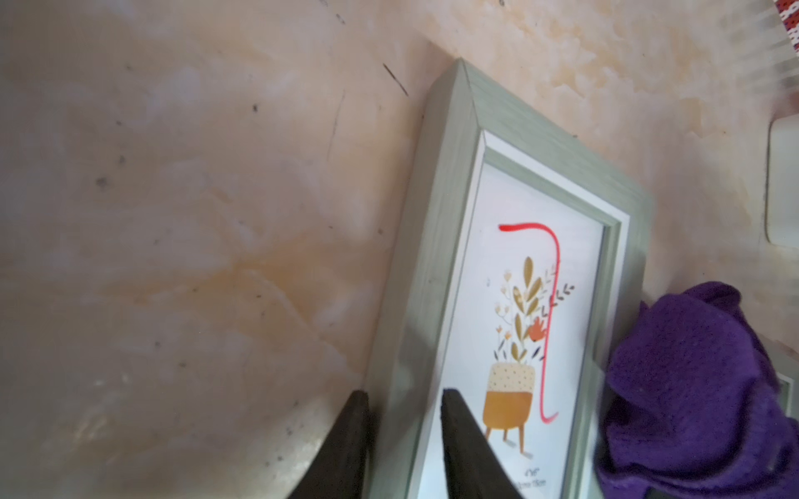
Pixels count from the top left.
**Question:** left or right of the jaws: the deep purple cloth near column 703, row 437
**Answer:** right

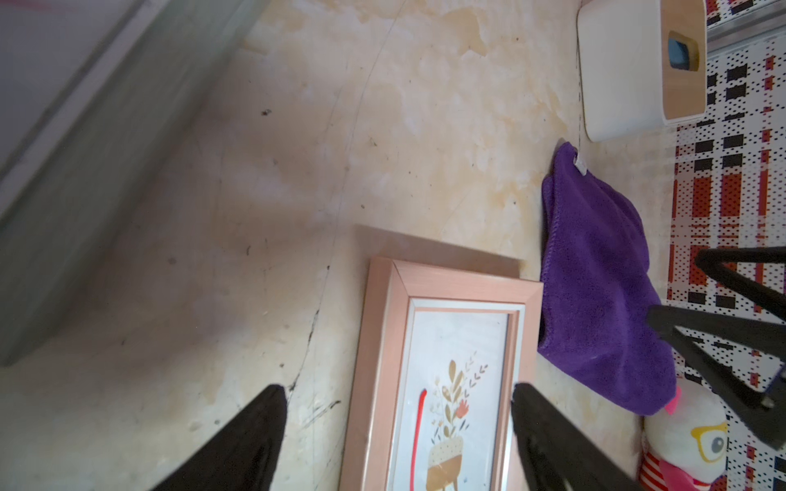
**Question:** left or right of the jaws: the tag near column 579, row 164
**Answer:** right

